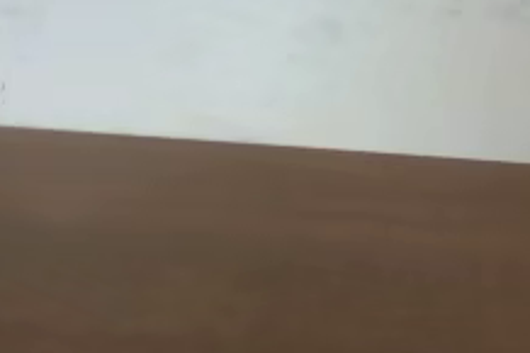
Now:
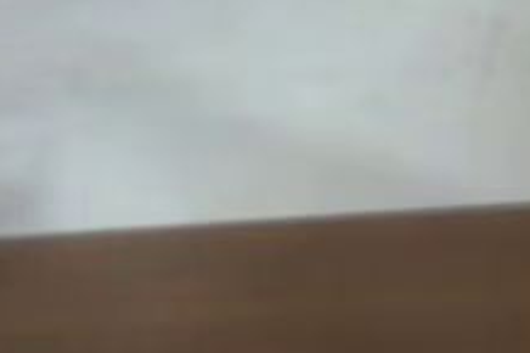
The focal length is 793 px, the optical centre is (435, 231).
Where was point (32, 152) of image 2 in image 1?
out of view
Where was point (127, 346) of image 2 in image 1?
[29, 242]
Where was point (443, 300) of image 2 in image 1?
[379, 238]
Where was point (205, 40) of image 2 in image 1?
out of view
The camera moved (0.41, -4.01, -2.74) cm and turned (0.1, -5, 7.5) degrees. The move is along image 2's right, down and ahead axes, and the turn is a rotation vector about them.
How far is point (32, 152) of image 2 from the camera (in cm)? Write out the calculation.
Same point in image 1: out of view, so can't triangulate
Depth ~ 66.0 cm
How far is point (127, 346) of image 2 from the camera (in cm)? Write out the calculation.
Same point in image 1: (29, 242)
Lens distortion: small
Without the rotation = (29, 242) rotated by (-0.1, 5, -7.5) degrees = (117, 289)
Disparity in y = 289 - 346 = -57 px
Pixels from centre = 289 - 231 = 58 px
Depth = (focal length * move down - pixels from centre * move ahead) / disparity = (793 * (-4.01) - 58 * (-2.74)) / (-57) = (-3179.93 - (-158.92)) / (-57) = -3021.01 / (-57) = 53.0 cm
